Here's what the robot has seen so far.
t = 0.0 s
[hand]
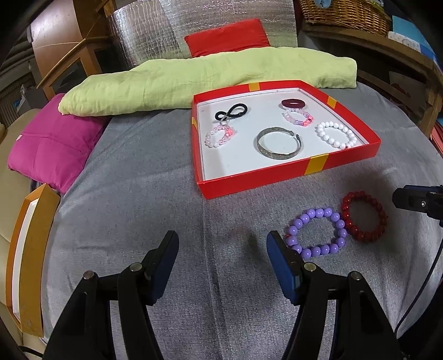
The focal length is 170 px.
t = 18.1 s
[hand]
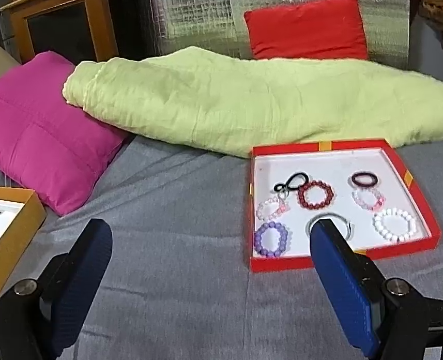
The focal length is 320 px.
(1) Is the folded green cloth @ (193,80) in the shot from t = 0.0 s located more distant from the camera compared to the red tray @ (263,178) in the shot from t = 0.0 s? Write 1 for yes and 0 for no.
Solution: 1
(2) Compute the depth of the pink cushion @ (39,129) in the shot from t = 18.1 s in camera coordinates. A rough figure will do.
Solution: 56 cm.
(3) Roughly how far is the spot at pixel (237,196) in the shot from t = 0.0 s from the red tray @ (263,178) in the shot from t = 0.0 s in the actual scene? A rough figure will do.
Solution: 3 cm.
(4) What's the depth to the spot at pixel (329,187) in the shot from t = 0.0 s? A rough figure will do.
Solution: 17 cm.
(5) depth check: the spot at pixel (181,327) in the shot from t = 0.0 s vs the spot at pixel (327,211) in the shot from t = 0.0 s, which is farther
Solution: The spot at pixel (327,211) in the shot from t = 0.0 s.
